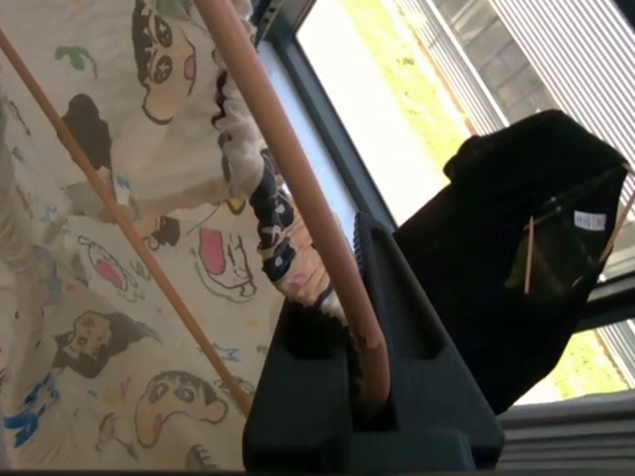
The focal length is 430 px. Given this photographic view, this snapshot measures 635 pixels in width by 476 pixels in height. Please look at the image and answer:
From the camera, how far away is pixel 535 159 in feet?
1.881

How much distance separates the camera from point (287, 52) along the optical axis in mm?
1496

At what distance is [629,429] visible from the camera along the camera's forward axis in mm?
669

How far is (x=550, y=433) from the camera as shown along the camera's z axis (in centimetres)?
75.9
